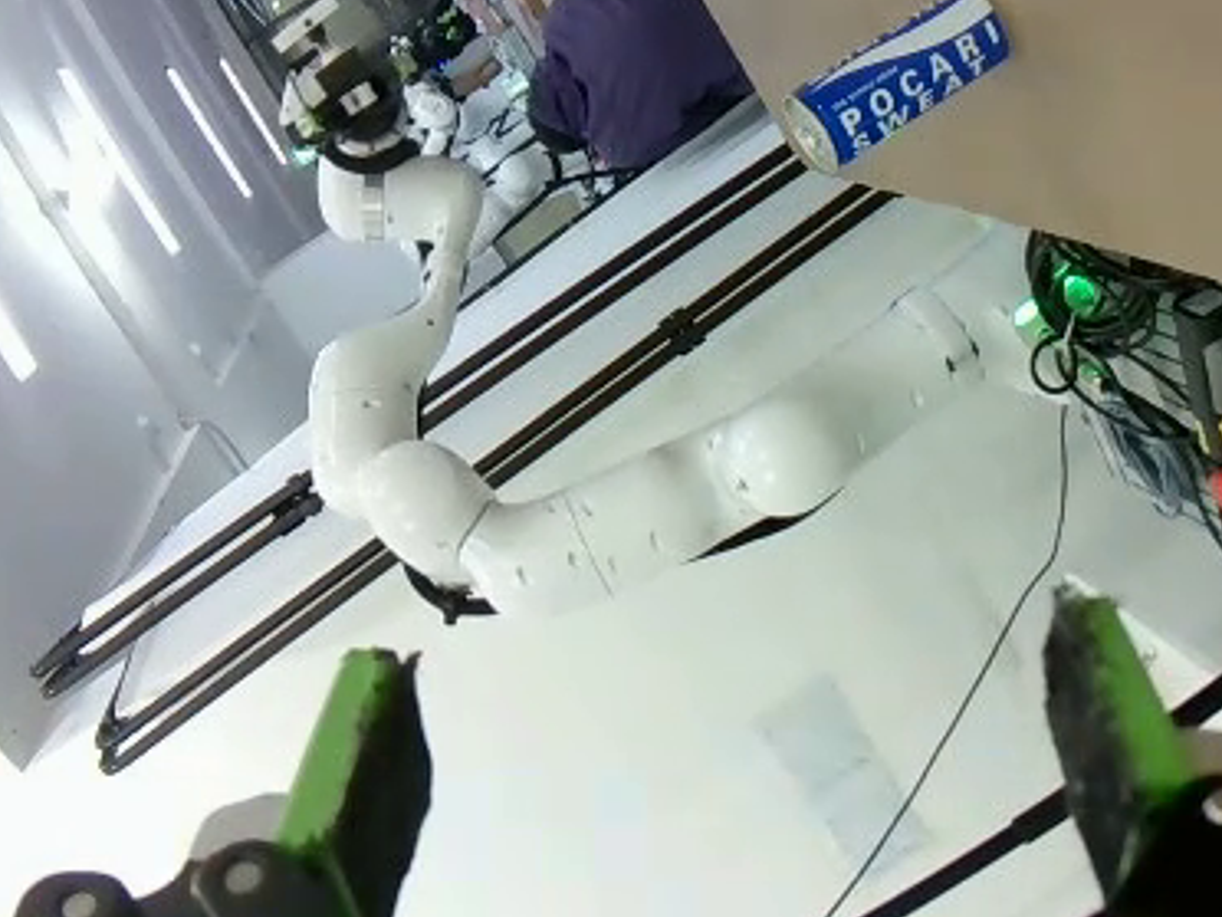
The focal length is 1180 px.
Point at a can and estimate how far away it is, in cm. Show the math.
Location: (944, 47)
Endpoints: (874, 44), (918, 114)
Size in the image = sqrt((918 - 874)**2 + (114 - 44)**2) = 83 px
Real size ~ 4.7 cm
Distance = focal length * real size / size in the image = 1180 * 4.7 / 83 = 66.8 cm
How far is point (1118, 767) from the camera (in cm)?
11.3
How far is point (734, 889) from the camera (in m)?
1.360
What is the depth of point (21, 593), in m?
2.375
